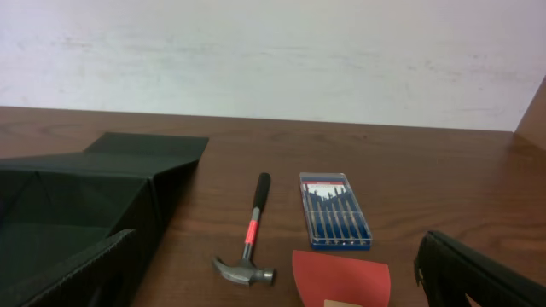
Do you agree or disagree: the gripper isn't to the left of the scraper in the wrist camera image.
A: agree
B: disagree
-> B: disagree
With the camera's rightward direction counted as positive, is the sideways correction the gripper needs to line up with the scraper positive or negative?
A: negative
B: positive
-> B: positive
